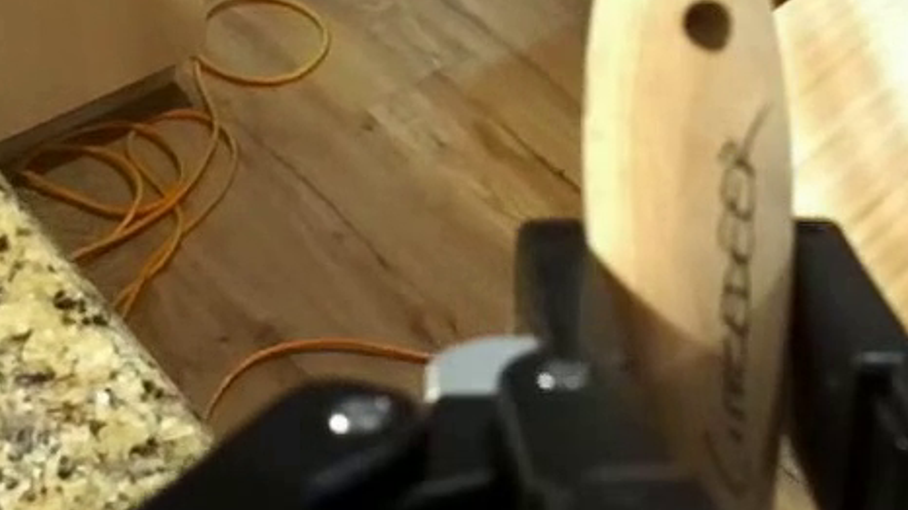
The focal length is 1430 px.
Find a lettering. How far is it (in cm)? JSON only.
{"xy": [745, 236], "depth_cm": 14.9}
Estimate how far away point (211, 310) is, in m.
1.572
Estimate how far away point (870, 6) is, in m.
0.536
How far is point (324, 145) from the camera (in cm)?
176.4
